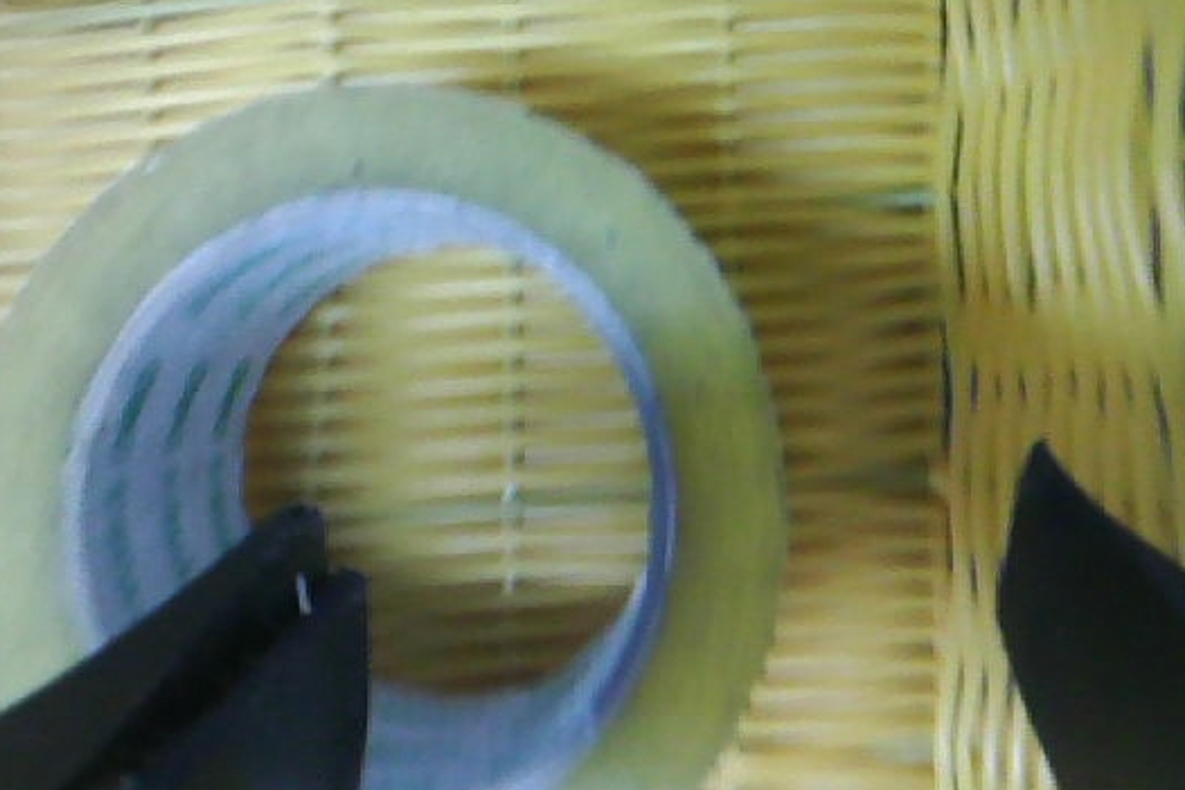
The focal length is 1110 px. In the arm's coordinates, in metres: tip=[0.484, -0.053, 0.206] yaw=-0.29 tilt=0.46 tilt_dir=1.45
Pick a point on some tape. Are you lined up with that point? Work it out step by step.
Tape: at (102, 453)
Spot straight below the gripper: (696, 540)
Gap right in the image ≈ -0.081 m
Gap up in the image ≈ 0.012 m
Image right, in the arm's axes = (cos(yaw), sin(yaw)) = (cos(-0.29), sin(-0.29)) = (0.958, -0.286)
Image up, in the arm's axes = (-sin(yaw), cos(yaw)) = (0.286, 0.958)
Move = gap right × image right + gap up × image up = -0.081 × (0.958, -0.286) + 0.012 × (0.286, 0.958) = (-0.074, 0.035) m
Goal = tip + move = (0.484, -0.053) + (-0.074, 0.035) = (0.410, -0.018) m
Length of the move = √((-0.074)² + 0.035²) = 0.082 m
Lined up (within 0.02 m)? 0.082 ≥ 0.02, so no
